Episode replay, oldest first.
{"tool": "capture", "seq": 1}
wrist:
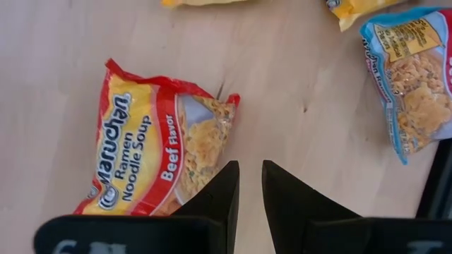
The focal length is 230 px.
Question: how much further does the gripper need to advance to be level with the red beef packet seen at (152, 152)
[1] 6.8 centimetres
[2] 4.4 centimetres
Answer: 1

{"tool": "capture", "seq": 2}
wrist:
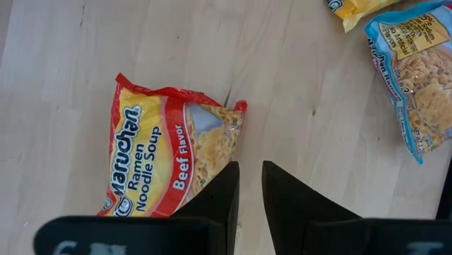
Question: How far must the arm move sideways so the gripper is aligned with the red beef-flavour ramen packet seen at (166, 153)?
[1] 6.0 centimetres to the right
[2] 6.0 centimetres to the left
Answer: 2

